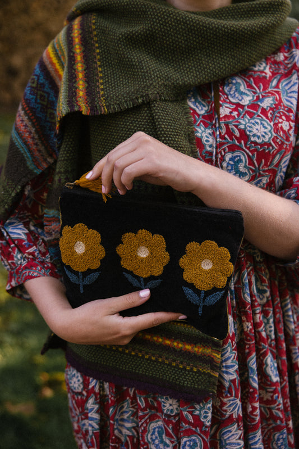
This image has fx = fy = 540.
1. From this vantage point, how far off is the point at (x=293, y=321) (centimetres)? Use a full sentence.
Measured from the camera, the point at (x=293, y=321) is 83.7 centimetres away.
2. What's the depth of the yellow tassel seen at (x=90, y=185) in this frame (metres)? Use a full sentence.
The z-distance from the camera to the yellow tassel seen at (x=90, y=185) is 0.716 metres.
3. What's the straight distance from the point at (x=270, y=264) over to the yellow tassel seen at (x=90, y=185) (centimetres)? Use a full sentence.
The segment joining the point at (x=270, y=264) and the yellow tassel seen at (x=90, y=185) has a length of 30.4 centimetres.
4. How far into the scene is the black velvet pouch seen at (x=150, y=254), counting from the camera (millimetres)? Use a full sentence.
The estimated depth of the black velvet pouch seen at (x=150, y=254) from the camera is 718 millimetres.
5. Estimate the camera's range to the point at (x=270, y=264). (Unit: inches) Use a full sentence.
The point at (x=270, y=264) sits 32.2 inches from the camera.
